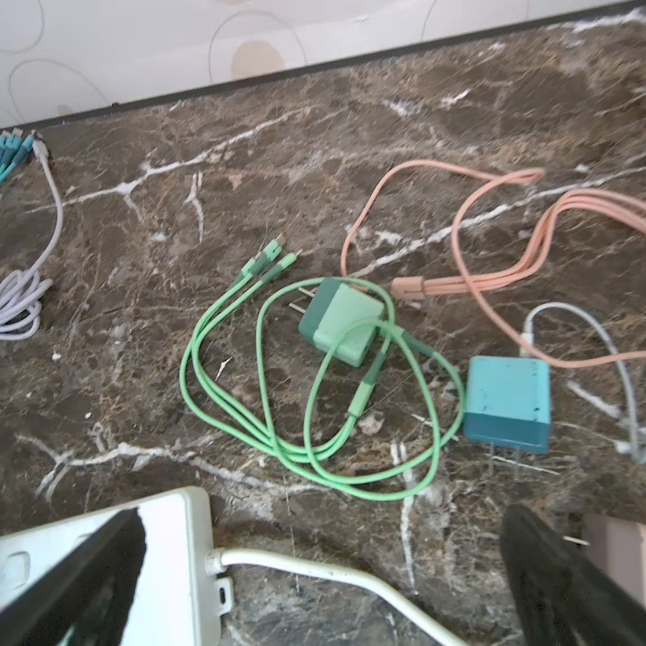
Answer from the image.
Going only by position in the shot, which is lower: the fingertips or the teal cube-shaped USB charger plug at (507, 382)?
the fingertips
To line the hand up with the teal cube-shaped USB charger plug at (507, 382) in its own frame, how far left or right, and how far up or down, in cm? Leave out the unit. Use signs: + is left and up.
-10.4, -3.1
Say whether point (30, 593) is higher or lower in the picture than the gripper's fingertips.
lower
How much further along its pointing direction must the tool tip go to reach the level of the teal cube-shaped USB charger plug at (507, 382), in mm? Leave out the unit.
101
